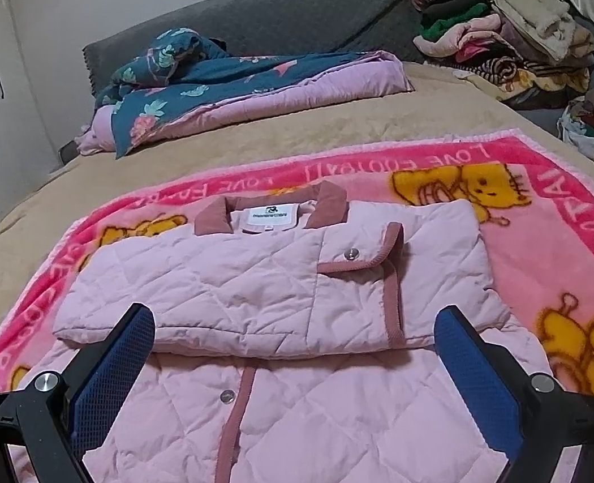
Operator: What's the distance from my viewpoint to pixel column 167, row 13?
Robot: 5.9 ft
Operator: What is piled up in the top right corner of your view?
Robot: It is a messy stack of clothes and other fabric items.
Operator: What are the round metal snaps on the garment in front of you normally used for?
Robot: They are used to fasten parts of the garment closed.
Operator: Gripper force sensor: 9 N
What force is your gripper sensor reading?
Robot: 9 N
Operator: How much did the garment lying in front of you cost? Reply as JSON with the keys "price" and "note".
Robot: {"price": null, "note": "The photo doesn't show what the garment cost, so I can't tell."}
